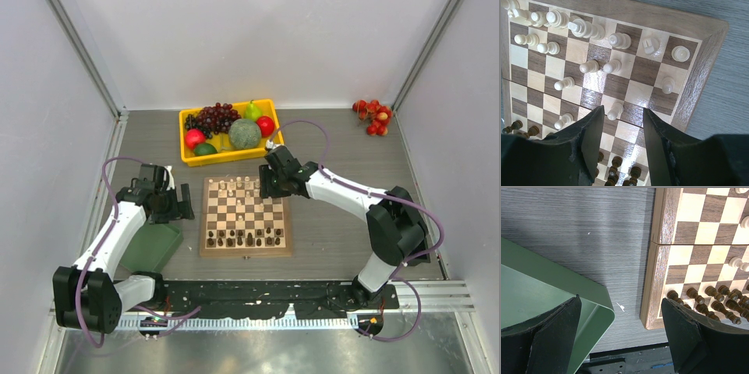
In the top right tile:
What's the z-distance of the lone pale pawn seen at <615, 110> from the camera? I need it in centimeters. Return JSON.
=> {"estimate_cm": 18.3}
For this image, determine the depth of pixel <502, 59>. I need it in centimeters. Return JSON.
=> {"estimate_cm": 22.9}
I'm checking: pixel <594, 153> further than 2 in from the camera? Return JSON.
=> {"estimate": true}
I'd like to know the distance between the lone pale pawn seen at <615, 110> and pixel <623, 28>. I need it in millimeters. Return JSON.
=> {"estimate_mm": 96}
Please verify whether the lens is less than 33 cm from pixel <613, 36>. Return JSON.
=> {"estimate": true}
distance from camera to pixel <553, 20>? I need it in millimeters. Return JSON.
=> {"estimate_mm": 141}
